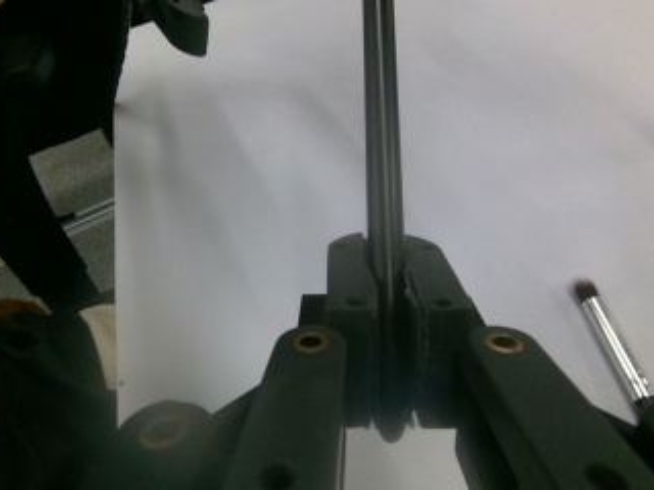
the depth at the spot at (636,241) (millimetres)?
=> Along the camera's viewing axis, the spot at (636,241) is 191 mm out.
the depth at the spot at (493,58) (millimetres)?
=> Along the camera's viewing axis, the spot at (493,58) is 299 mm out.
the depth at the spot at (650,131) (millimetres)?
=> Along the camera's viewing axis, the spot at (650,131) is 228 mm out.
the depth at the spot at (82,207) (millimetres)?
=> Along the camera's viewing axis, the spot at (82,207) is 1439 mm out.
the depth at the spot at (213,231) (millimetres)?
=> Along the camera's viewing axis, the spot at (213,231) is 253 mm out.
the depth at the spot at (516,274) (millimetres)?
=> Along the camera's viewing axis, the spot at (516,274) is 194 mm out.
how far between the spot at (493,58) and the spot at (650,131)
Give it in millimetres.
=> The 3D distance between the spot at (493,58) and the spot at (650,131) comes to 114 mm.
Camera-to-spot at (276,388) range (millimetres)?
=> Looking through the camera, the spot at (276,388) is about 59 mm away.
